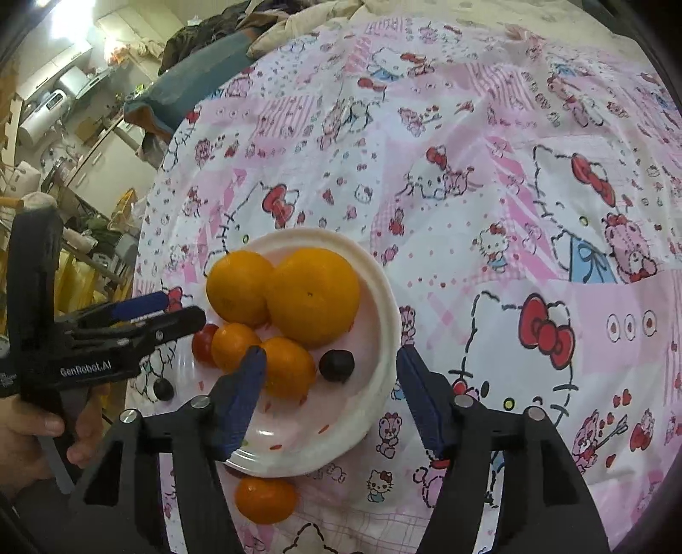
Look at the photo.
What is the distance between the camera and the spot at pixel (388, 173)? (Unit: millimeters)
It's about 222 millimeters away.
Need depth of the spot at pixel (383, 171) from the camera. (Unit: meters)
Roughly 0.224 meters.
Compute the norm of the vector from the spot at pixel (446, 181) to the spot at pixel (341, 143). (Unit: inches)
Roughly 4.7 inches in a straight line.
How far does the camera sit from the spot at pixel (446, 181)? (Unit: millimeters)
197 millimeters, roughly.
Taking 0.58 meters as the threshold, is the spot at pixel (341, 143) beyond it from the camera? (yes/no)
No.
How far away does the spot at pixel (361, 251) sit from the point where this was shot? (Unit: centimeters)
About 18.4 centimeters.
